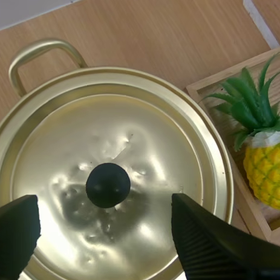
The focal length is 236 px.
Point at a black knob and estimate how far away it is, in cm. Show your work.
Pixel: (107, 185)
Endpoints: (108, 162), (108, 208)
Span in pixels = 208 - 162 = 46 px
Real span ~ 2.9 cm
Distance = focal length * real span / span in pixels = 236 * 2.9 / 46 = 14.9 cm
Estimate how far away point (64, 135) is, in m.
0.166
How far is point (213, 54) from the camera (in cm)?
26.2
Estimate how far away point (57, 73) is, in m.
0.248
